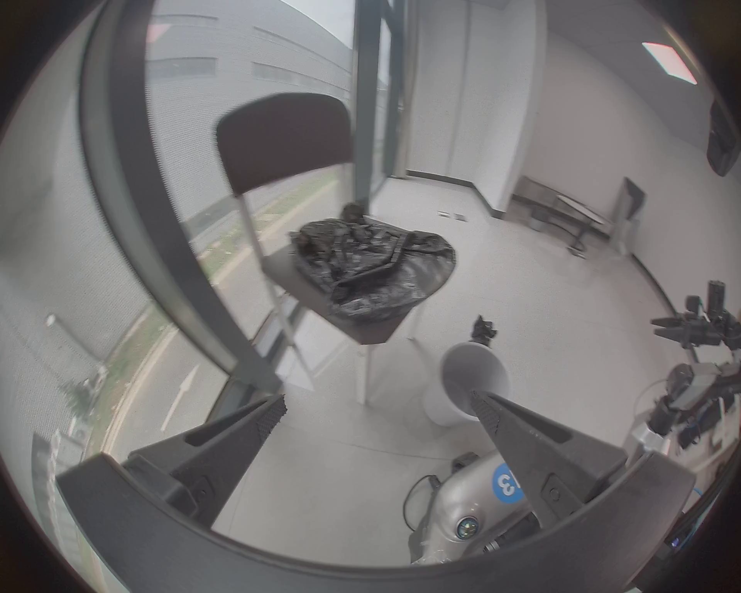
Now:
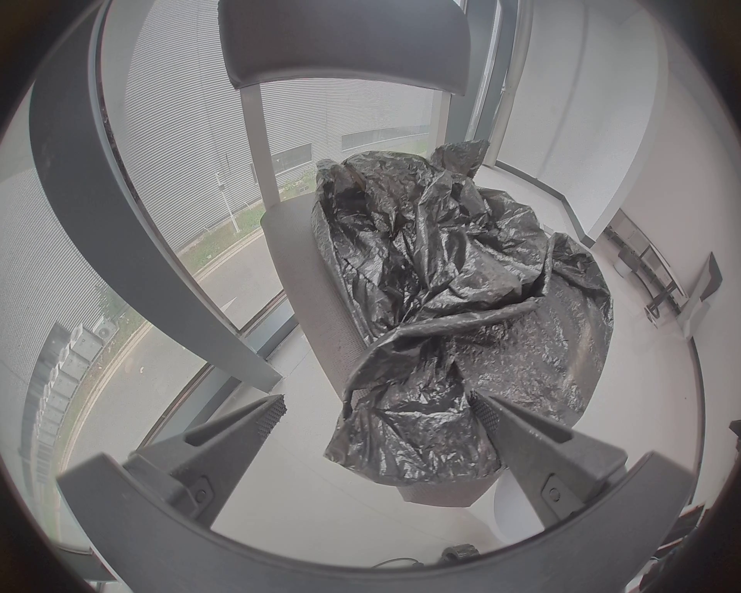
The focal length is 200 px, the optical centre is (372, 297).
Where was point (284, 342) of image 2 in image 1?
[276, 357]
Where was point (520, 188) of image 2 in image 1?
[431, 188]
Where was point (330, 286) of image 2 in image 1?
[310, 286]
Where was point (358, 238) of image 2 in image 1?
[316, 264]
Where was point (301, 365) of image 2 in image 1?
[295, 368]
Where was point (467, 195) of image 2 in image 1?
[358, 233]
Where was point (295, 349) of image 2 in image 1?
[286, 359]
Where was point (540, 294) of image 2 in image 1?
[391, 263]
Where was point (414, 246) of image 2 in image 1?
[339, 260]
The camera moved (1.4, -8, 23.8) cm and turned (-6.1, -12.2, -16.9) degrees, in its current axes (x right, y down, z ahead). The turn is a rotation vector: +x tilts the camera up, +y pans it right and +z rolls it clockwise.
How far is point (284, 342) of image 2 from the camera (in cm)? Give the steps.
Match in image 1: (276, 357)
Lens distortion: too large to triangulate
Depth ≈ 58.4 cm
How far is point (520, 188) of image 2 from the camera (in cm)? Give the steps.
Match in image 1: (431, 188)
Lens distortion: too large to triangulate
Depth ≈ 173.0 cm
